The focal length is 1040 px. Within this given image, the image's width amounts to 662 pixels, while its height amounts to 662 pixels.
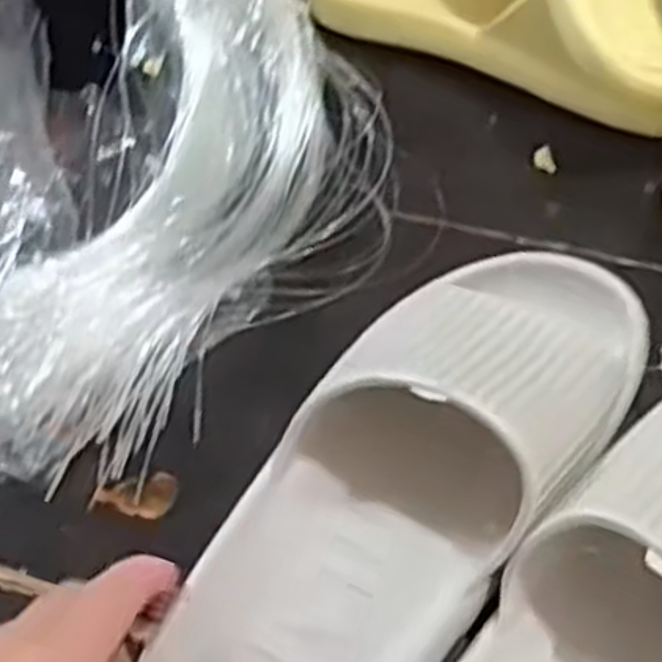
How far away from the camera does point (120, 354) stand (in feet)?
1.450

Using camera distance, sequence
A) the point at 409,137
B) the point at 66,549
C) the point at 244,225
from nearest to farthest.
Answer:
the point at 66,549, the point at 244,225, the point at 409,137

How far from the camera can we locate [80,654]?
32.9 cm

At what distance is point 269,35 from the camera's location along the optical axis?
554 mm

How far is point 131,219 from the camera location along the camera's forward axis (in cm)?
51.3

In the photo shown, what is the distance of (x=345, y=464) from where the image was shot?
41.4cm

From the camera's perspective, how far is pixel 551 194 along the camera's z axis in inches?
21.09

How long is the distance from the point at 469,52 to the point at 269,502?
30.0 centimetres

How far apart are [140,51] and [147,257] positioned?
0.470 ft

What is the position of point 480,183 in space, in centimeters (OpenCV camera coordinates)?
(7.9, -7.8, 54.0)

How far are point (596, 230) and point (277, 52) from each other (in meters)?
0.192

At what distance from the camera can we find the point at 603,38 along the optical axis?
1.639 feet

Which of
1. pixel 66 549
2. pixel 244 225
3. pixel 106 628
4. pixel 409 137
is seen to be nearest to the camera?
pixel 106 628

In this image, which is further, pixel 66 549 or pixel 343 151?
pixel 343 151

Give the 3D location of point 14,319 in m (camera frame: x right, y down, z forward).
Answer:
(-0.128, -0.005, 0.428)

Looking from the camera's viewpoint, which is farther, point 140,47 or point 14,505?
point 140,47

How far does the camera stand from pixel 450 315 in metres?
0.449

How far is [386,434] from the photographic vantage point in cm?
41.6

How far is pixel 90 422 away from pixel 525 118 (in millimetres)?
292

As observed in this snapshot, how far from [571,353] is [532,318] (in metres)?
0.023

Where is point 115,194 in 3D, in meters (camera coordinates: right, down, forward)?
(-0.109, -0.070, 0.529)

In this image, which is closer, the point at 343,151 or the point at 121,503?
the point at 121,503

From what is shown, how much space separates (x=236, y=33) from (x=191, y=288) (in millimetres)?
173
